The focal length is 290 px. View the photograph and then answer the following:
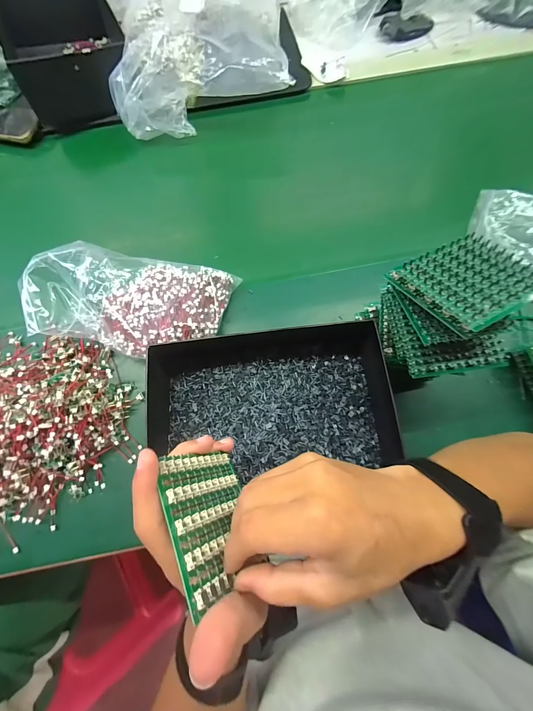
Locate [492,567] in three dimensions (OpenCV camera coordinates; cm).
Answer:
(22.3, 20.9, 28.8)

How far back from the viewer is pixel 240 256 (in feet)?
3.178

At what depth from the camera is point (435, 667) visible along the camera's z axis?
27.2cm

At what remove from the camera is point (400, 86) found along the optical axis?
0.652 metres

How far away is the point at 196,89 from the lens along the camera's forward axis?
448mm

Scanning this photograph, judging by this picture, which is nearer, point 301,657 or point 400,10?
point 301,657

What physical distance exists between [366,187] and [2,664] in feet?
3.758

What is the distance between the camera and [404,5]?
23.29 inches

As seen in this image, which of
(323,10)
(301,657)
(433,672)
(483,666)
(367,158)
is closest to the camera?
(483,666)

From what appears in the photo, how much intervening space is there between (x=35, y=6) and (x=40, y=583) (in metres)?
1.038

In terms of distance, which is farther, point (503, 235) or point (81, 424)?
point (503, 235)

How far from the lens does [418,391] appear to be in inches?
14.91

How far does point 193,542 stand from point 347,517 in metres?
0.093

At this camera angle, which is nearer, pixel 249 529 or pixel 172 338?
pixel 249 529

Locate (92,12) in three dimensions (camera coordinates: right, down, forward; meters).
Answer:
(-0.350, -0.690, 0.588)

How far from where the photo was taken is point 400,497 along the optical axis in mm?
173

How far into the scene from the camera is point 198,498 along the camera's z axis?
196 mm

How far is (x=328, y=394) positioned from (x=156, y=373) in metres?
0.184

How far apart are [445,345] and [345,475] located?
17.5 cm

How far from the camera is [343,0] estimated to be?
1.871 ft

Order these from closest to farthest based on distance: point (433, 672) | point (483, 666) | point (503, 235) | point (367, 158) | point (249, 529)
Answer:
1. point (249, 529)
2. point (483, 666)
3. point (433, 672)
4. point (503, 235)
5. point (367, 158)

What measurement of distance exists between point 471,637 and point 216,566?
0.247m

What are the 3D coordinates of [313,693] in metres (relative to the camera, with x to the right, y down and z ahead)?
(0.047, 0.340, 0.294)
